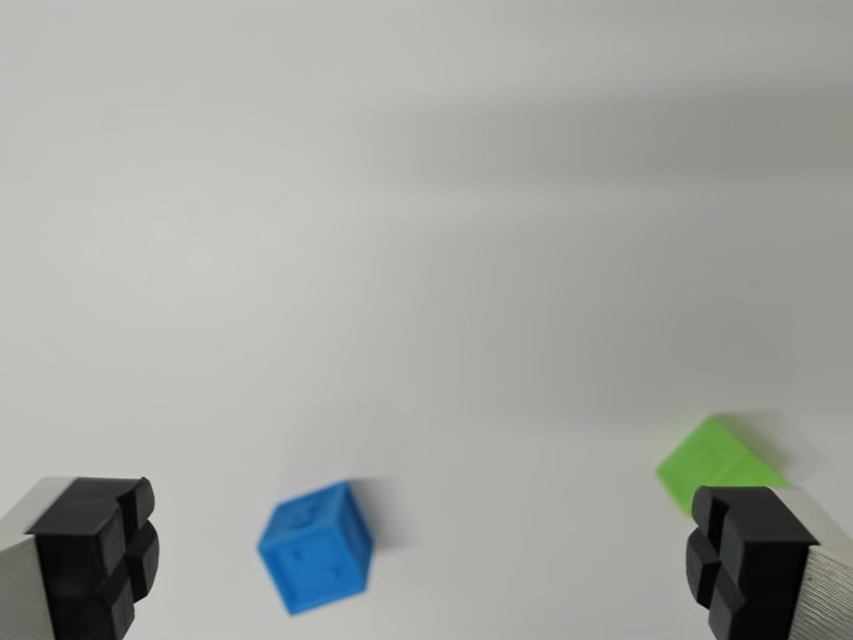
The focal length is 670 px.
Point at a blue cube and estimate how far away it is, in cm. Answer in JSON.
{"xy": [315, 547], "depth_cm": 42.5}
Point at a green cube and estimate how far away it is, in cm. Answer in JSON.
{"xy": [712, 459], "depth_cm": 40.8}
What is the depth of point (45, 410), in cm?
45.5
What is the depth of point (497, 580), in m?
0.481
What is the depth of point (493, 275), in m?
0.429
